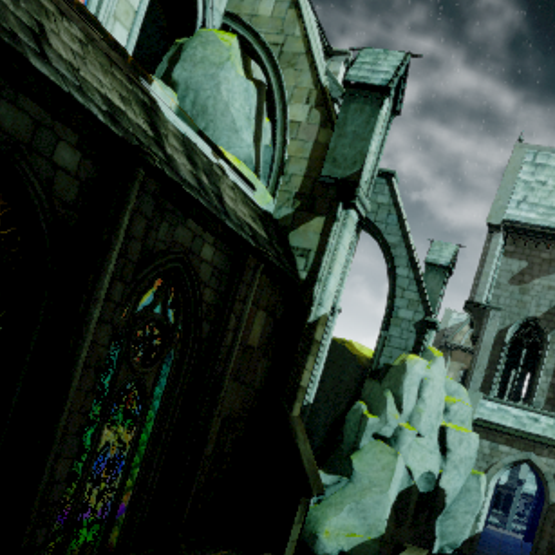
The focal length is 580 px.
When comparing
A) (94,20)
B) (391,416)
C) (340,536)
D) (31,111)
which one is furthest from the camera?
(391,416)

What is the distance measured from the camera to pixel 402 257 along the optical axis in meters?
24.6

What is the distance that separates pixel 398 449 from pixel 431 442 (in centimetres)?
207

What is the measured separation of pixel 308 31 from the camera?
1483 cm

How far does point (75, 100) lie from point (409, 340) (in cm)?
1822

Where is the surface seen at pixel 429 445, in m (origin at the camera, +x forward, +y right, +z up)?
(21.84, 6.09, -6.70)

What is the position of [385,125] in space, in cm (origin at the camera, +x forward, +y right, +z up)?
(1410, 261, 342)

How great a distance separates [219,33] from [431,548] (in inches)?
760

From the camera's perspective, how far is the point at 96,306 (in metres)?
7.60

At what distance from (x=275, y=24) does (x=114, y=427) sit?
404 inches

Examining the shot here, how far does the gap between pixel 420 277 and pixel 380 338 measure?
3054mm

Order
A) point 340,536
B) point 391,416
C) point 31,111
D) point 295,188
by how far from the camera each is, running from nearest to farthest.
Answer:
1. point 31,111
2. point 295,188
3. point 340,536
4. point 391,416

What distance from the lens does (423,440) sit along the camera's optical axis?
2180 centimetres

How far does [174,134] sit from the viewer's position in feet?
33.0

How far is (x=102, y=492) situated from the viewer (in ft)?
33.3

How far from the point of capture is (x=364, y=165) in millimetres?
13168

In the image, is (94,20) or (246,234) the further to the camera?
(246,234)

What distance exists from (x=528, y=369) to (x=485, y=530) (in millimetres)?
10862

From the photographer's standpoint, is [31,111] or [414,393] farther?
[414,393]

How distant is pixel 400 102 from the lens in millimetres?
14195

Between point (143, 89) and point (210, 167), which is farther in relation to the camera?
point (210, 167)

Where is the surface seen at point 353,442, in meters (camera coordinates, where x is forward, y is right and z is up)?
(21.46, 2.93, -6.34)

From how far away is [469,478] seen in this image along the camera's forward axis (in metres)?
22.5
